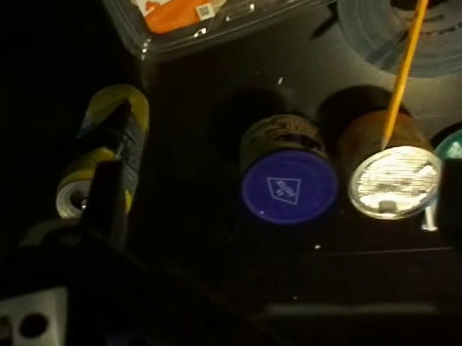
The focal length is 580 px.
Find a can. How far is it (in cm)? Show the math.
Location: (289, 180)
Edge pixels: (264, 119), (302, 221)
Apparent span = √((302 − 264)² + (221 − 119)²) = 109 px
True span ≈ 10.3 cm
Distance from the camera = focal length × true span ÷ apparent span = 580 × 10.3 ÷ 109 = 54.8 cm
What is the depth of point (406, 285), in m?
0.69
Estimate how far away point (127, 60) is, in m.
0.53
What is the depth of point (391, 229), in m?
0.64
